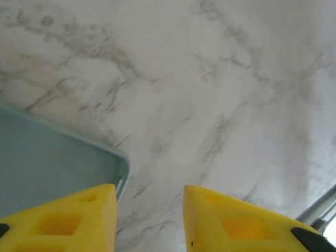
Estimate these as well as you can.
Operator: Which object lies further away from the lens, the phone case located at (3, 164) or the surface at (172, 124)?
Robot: Farther: the surface at (172, 124)
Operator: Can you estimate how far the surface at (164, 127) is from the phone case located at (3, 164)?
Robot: 9.9 centimetres
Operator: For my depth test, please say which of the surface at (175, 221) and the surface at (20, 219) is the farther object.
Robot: The surface at (175, 221) is more distant.
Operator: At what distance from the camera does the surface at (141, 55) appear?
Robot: The depth is 15.5 centimetres.
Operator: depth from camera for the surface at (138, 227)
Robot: Looks like 18.2 centimetres.
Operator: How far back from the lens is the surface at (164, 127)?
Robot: The depth is 18.0 centimetres.
